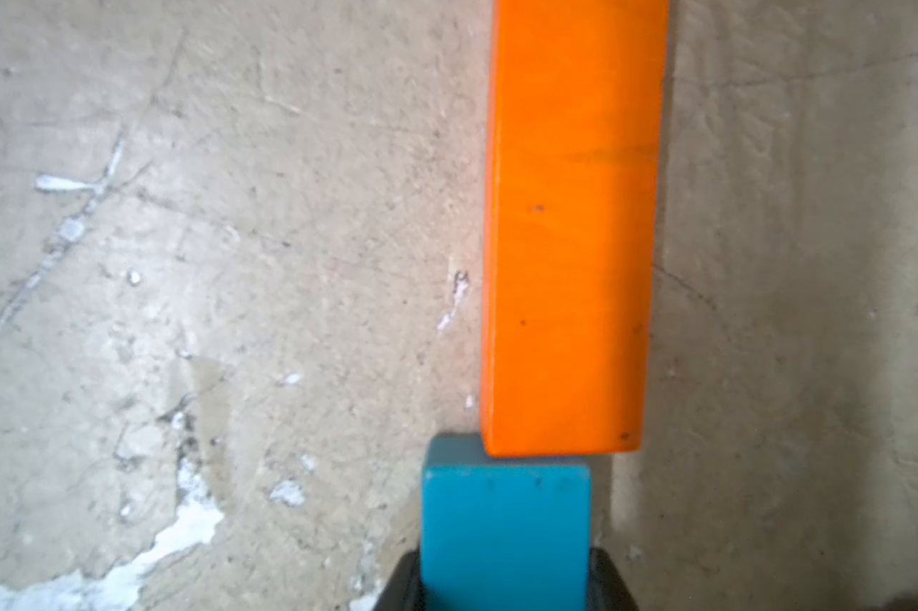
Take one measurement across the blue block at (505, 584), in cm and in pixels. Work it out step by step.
Real size ≈ 2.8 cm
Edge pixels: (423, 582), (585, 586)
Apparent size = sqrt((585 - 423)^2 + (586 - 582)^2) = 162 px
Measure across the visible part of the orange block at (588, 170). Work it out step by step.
Real size ≈ 2.9 cm
Edge pixels: (488, 165), (657, 175)
Apparent size = sqrt((657 - 488)^2 + (175 - 165)^2) = 169 px
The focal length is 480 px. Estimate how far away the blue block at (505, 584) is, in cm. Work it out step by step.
Depth = focal length * real size / apparent size = 480 * 2.8 / 162 = 8.3 cm
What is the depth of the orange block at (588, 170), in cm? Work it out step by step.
Depth = focal length * real size / apparent size = 480 * 2.9 / 169 = 8.2 cm
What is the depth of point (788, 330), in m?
0.107
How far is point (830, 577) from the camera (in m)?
0.116
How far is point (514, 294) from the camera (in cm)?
8.1
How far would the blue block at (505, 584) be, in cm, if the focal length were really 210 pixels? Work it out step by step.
Depth = focal length * real size / apparent size = 210 * 2.8 / 162 = 3.6 cm
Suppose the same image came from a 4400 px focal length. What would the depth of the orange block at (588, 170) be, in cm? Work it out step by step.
Depth = focal length * real size / apparent size = 4400 * 2.9 / 169 = 75.5 cm
